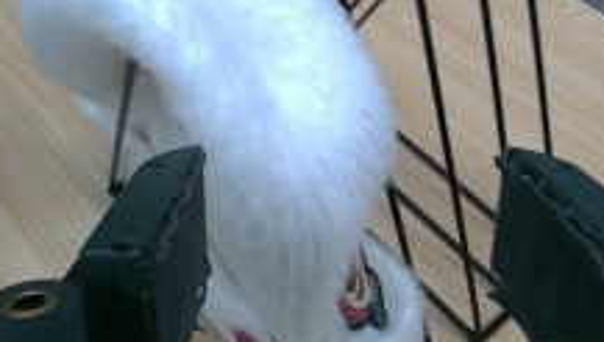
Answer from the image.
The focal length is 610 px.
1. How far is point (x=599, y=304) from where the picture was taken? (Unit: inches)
2.8 in
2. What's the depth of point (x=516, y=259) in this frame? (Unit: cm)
9.2 cm
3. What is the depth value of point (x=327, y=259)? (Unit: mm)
156 mm
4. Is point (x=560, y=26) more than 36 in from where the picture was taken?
no
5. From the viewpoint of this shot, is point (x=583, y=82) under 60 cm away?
yes
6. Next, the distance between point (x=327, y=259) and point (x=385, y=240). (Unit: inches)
7.1 in
